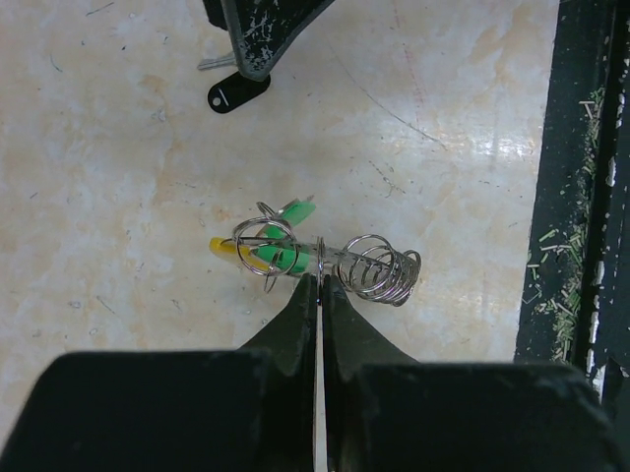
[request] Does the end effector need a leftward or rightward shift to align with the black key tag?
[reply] left
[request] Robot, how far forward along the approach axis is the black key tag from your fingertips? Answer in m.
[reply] 0.172
